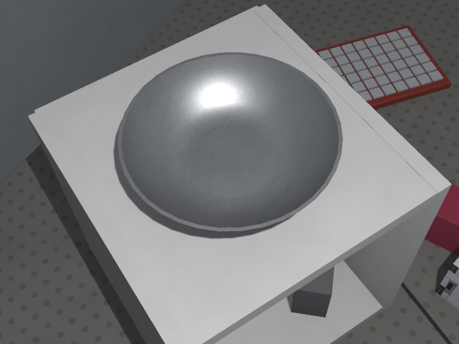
### I'd like to know the distance between point column 336, row 131 and the bowl at column 230, row 141. No need to be exact.
~94 millimetres

### is the bowl at column 230, row 141 further away than 250 millimetres from cam
Reply YES or NO.
YES

### Estimate the camera's range to point column 390, row 3. No need to be exact.
~1008 millimetres

### Point column 80, row 277 closer than point column 404, row 224? Reply YES or NO.
NO

### Find the distance between point column 336, row 131 and the camera. No need to be exact.
~486 millimetres

### How far back from the lens is point column 350, row 294? No need to be exact.
~712 millimetres

